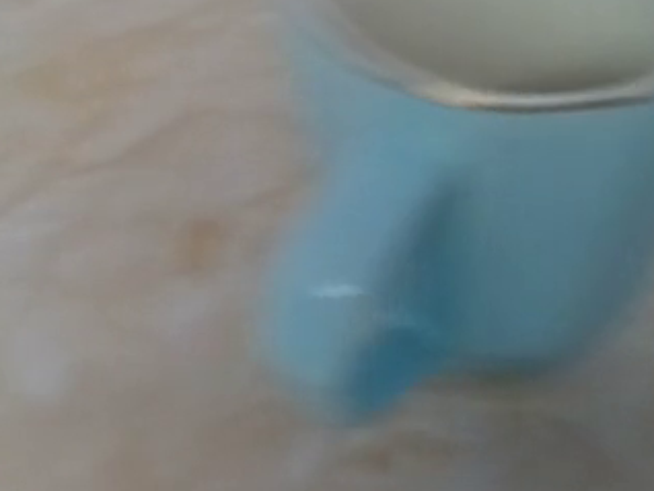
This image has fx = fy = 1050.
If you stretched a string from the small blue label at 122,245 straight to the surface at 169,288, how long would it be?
small blue label not found

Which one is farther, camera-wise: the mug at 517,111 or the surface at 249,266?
the surface at 249,266

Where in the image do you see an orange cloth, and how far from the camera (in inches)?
not in frame

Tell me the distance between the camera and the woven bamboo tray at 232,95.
no woven bamboo tray visible

